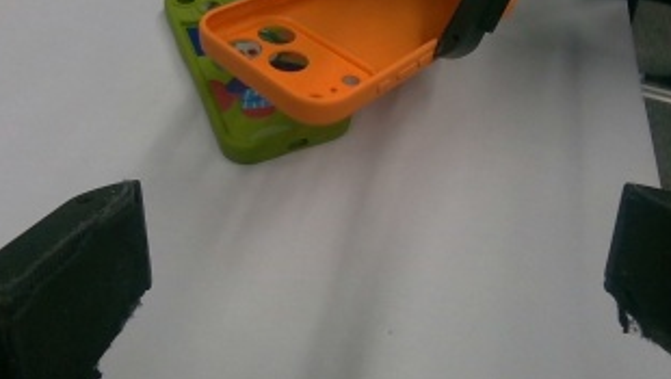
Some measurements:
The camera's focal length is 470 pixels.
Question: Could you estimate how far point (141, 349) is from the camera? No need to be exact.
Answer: approx. 0.19m

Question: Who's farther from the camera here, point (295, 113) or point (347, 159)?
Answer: point (347, 159)

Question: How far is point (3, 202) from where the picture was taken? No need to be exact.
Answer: approx. 0.22m

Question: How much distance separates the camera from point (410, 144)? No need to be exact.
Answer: approx. 0.26m

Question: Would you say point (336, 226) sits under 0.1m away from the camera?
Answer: no

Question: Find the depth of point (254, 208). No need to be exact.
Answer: approx. 0.23m

